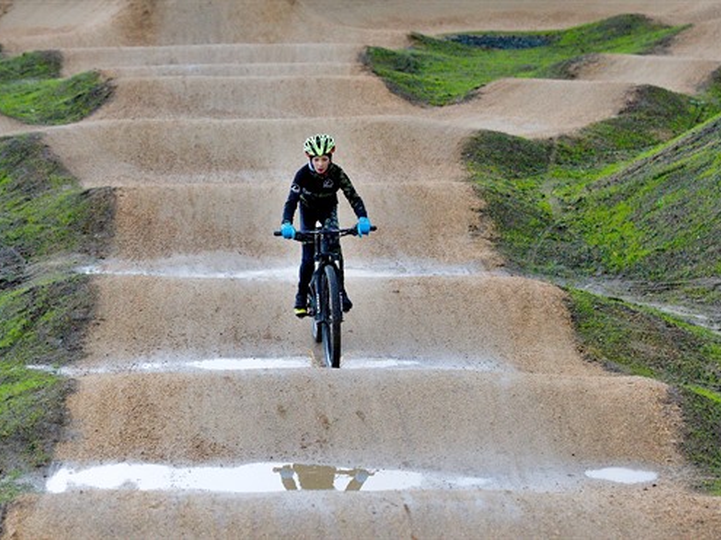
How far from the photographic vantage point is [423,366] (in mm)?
15545

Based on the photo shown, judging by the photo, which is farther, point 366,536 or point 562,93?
point 562,93

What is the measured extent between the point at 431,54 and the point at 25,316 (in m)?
25.8

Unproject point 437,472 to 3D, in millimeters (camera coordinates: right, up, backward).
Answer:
(822, -2157, -12279)

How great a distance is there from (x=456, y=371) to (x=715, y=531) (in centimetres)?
421

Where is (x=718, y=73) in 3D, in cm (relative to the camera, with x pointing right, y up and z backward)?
(1049, 576, -3388)

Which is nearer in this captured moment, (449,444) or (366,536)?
(366,536)

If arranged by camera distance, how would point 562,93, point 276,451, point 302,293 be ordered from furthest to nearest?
1. point 562,93
2. point 302,293
3. point 276,451

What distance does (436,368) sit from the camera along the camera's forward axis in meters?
14.8

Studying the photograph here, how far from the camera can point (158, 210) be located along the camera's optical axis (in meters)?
21.8

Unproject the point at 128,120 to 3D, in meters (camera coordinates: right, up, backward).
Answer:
(-5.62, 3.64, -27.84)

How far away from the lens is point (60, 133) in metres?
26.5

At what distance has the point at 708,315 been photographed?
17.8 meters

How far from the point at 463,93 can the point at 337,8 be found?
1567 cm

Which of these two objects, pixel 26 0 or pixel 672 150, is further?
pixel 26 0

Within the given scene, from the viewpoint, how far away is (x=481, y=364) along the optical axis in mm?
15635

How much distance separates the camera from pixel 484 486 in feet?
39.4

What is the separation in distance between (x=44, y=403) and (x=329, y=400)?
331 cm

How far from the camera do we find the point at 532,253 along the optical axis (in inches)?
829

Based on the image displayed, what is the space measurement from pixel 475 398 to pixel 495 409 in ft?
0.99

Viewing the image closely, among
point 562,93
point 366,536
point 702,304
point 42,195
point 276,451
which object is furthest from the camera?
point 562,93

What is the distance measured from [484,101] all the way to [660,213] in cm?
1208

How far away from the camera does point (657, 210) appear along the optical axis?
21.7 m
